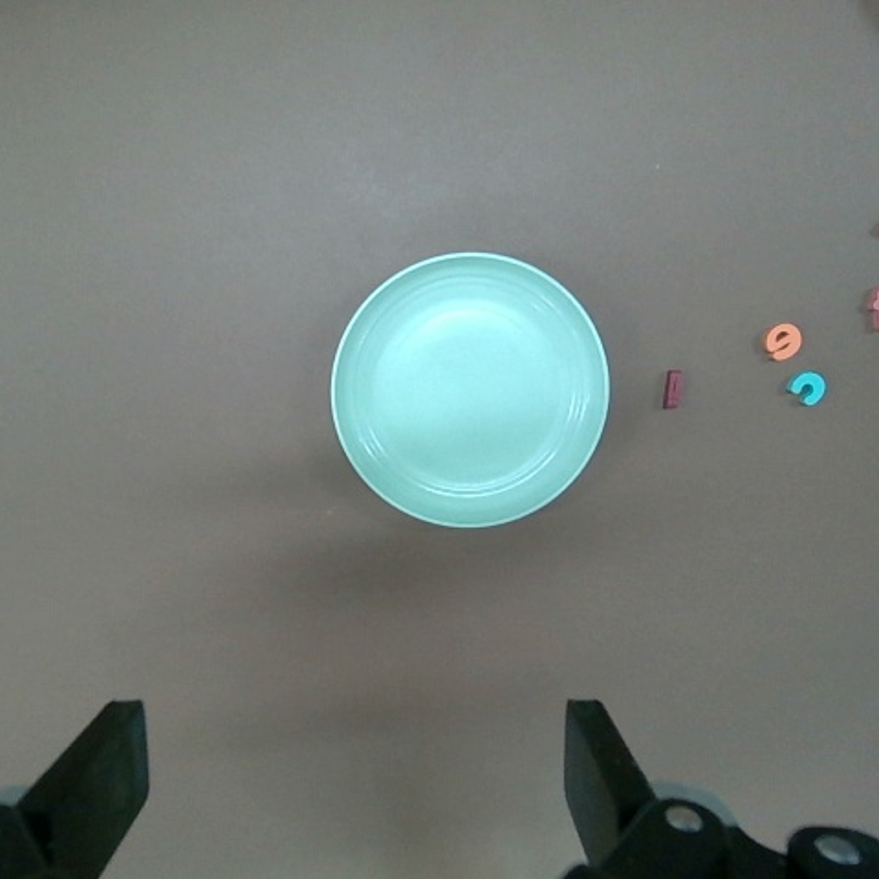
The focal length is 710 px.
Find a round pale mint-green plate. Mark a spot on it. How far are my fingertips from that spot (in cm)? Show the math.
Where the fingertips would meet: pixel (358, 715), depth ~ 16.4 cm
Round pale mint-green plate: pixel (473, 367), depth ~ 52.1 cm
Forward = object depth - fingertip depth = 52.1 - 16.4 = 35.7 cm
Right of the fingertips ~ 6.2 cm
Down from the fingertips ~ -12.1 cm
Distance = sqrt(forward**2 + right**2 + down**2) = sqrt(35.7**2 + 6.2**2 + (-12.1)**2) = 38.2 cm
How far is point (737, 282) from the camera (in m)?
0.51
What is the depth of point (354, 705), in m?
0.58
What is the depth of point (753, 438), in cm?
53.6
